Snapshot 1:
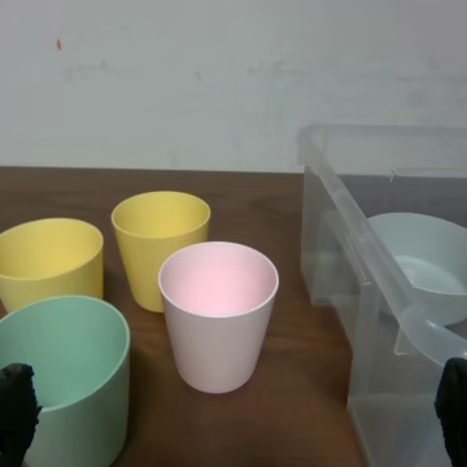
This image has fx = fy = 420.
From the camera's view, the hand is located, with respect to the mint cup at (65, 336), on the right.
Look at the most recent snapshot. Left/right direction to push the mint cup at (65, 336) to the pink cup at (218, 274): right.
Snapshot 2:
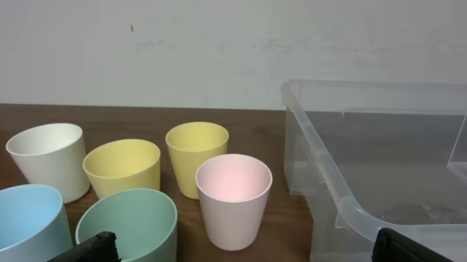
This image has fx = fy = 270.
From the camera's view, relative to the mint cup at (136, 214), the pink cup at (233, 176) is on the right.
